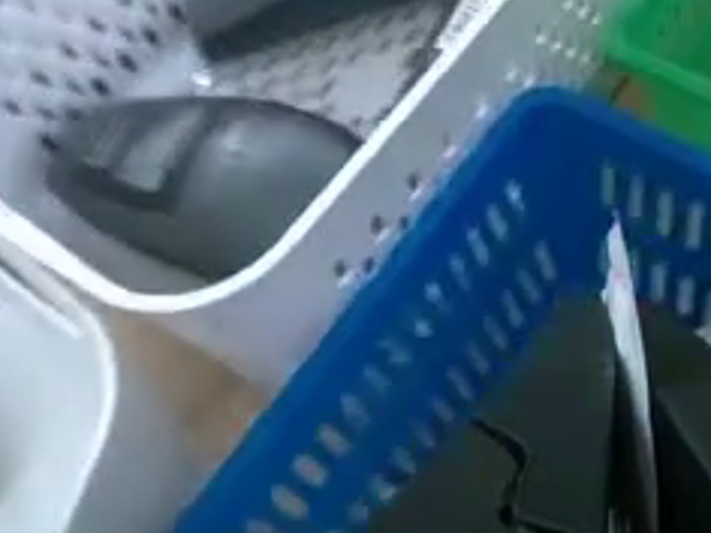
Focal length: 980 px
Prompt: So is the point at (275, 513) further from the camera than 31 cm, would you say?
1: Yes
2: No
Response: 2

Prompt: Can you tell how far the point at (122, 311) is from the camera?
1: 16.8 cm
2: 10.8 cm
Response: 1

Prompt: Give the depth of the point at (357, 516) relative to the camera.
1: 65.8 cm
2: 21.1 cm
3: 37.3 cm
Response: 2

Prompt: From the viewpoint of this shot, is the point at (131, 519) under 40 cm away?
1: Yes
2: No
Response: 1

